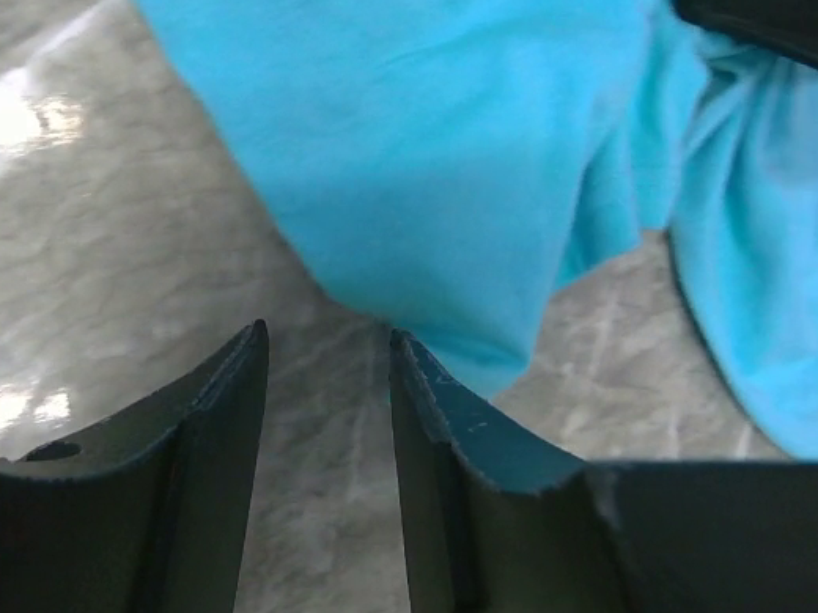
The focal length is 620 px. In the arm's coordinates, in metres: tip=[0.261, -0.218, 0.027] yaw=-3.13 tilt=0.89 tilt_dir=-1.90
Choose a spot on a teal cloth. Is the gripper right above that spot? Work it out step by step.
Teal cloth: pixel (460, 91)
Spot straight below the gripper: (309, 332)
Gap right in the image ≈ 0.036 m
Gap up in the image ≈ 0.063 m
Image right, in the arm's axes = (cos(yaw), sin(yaw)) = (cos(-3.13), sin(-3.13)) = (-1.000, -0.012)
Image up, in the arm's axes = (-sin(yaw), cos(yaw)) = (0.012, -1.000)
Move = gap right × image right + gap up × image up = 0.036 × (-1.000, -0.012) + 0.063 × (0.012, -1.000) = (-0.035, -0.063) m
Goal = tip + move = (0.261, -0.218) + (-0.035, -0.063) = (0.226, -0.281) m
Length of the move = √((-0.035)² + (-0.063)²) = 0.072 m
Lined up (within 0.02 m)? 0.072 ≥ 0.02, so no
